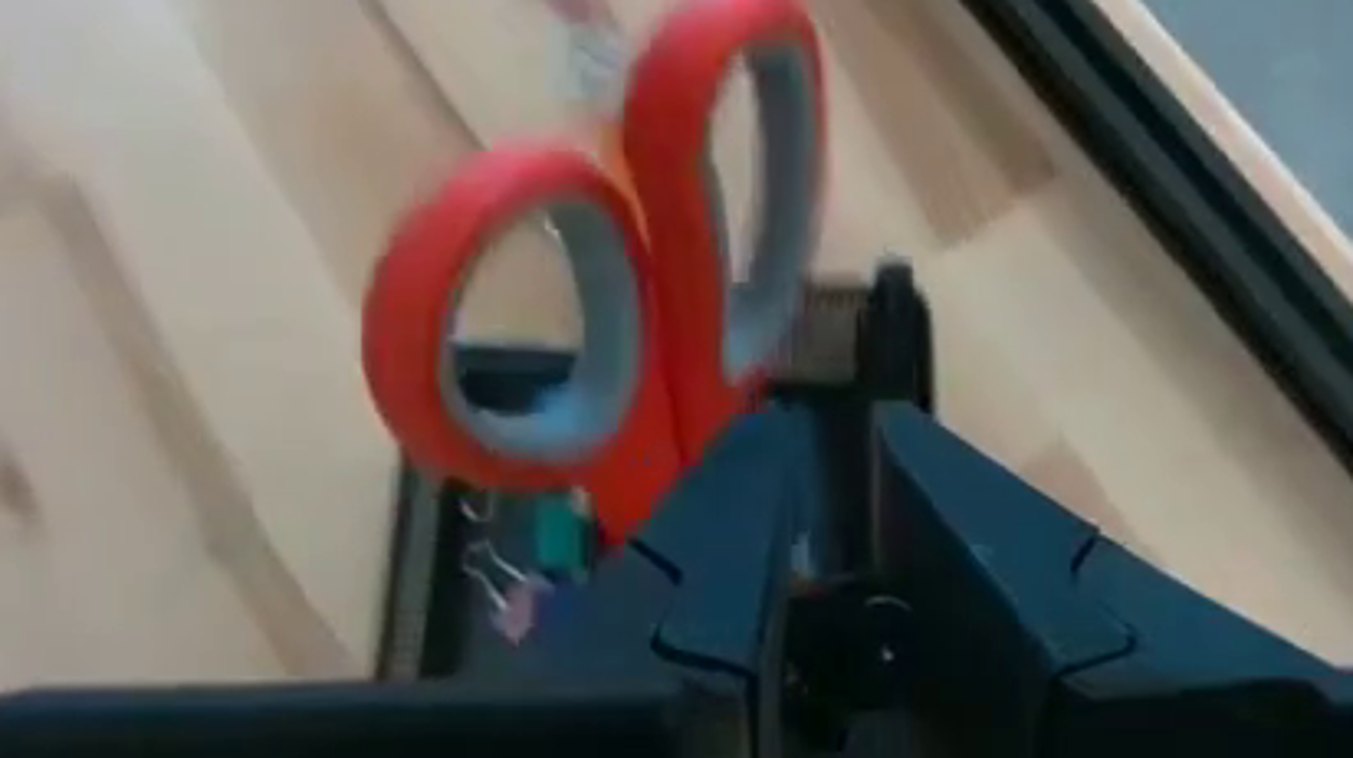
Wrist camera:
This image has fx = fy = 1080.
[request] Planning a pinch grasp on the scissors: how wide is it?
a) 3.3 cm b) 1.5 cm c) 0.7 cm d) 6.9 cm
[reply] d
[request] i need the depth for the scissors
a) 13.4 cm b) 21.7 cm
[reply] a
